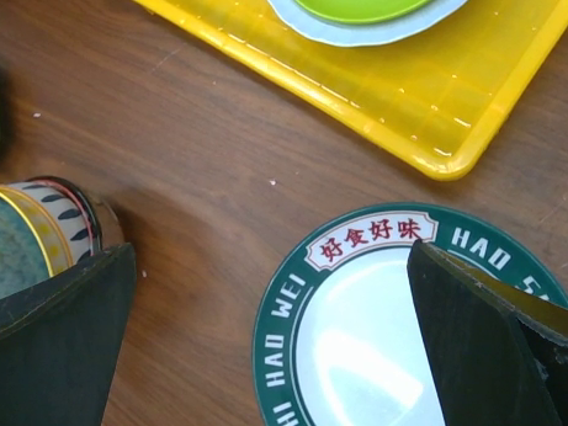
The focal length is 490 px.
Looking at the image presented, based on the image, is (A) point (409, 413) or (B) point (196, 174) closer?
(A) point (409, 413)

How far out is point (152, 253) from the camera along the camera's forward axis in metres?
0.418

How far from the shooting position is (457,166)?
0.898 ft

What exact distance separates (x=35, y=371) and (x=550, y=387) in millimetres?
87

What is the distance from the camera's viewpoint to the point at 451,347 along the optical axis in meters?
0.115

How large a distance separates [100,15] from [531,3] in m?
0.384

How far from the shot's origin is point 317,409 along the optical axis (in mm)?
325

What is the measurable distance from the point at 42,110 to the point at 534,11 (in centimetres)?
44.8

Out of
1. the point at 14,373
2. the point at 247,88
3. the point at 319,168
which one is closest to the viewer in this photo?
the point at 14,373

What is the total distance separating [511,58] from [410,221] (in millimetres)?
133

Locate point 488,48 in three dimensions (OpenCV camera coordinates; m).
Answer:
(0.141, -0.113, 0.330)

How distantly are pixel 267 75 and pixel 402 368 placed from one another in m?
0.209

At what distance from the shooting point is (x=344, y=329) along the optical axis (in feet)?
1.072

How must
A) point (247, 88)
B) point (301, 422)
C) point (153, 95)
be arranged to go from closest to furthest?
point (301, 422), point (247, 88), point (153, 95)

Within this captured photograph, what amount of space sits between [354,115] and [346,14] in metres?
0.084

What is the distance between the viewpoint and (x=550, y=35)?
0.263 m

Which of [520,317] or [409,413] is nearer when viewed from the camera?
[520,317]

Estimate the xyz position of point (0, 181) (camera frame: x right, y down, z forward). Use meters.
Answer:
(-0.297, -0.033, 0.497)

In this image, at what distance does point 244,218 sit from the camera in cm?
38.9

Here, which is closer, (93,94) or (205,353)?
(205,353)

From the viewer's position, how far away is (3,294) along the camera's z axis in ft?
0.973

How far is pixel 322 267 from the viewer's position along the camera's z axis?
330mm

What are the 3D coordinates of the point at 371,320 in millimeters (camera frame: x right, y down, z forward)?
(57, 70, 320)
